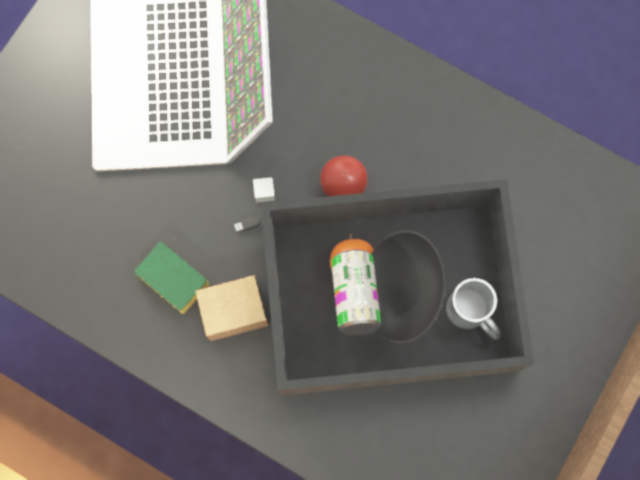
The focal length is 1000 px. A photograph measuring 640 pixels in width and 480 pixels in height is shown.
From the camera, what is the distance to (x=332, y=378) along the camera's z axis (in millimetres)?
1550

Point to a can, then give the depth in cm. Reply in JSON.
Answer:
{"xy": [355, 292], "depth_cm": 154.0}

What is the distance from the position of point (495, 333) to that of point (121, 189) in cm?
68.4

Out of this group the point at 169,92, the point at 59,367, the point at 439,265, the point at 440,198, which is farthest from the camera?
the point at 59,367

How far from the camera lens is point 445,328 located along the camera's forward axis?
66.29 inches

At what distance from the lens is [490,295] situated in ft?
5.348

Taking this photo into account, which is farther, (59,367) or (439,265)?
(59,367)

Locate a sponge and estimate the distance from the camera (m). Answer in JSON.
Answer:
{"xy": [171, 277], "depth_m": 1.671}

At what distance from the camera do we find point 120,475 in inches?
75.87

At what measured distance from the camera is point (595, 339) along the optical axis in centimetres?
168.2

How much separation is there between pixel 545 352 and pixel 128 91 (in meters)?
0.851

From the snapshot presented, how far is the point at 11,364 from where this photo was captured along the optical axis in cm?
250.3

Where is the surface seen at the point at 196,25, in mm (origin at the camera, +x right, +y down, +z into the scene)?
(-222, -385, 1795)

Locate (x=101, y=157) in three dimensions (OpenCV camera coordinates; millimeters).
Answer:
(-380, -144, 1743)

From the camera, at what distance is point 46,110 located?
1.775m

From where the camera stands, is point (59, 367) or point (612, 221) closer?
point (612, 221)

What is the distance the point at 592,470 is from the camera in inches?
58.54

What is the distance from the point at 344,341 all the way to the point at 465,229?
0.933ft

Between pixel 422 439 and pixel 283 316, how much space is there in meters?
0.307
